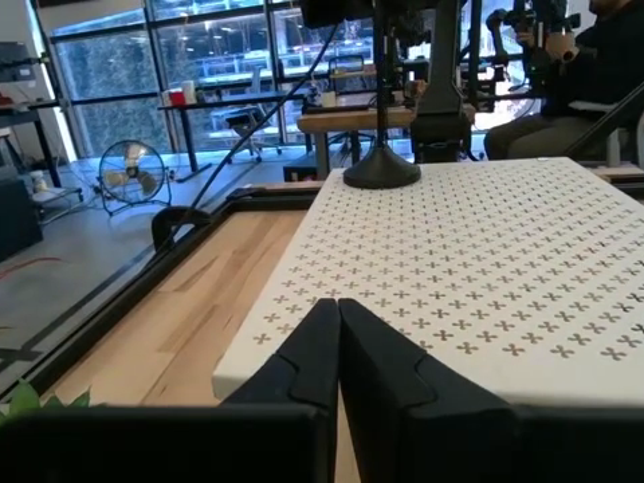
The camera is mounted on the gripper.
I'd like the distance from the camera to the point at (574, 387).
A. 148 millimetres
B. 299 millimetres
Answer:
A. 148 millimetres
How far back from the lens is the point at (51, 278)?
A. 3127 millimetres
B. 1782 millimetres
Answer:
A. 3127 millimetres
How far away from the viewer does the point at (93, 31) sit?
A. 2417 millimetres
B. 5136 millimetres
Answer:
B. 5136 millimetres
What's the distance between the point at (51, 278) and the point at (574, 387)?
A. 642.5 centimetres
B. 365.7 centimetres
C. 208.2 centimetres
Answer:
B. 365.7 centimetres
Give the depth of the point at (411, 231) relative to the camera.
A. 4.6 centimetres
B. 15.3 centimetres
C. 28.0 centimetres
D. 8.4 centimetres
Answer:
C. 28.0 centimetres
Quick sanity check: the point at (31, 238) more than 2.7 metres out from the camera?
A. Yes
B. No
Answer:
A. Yes
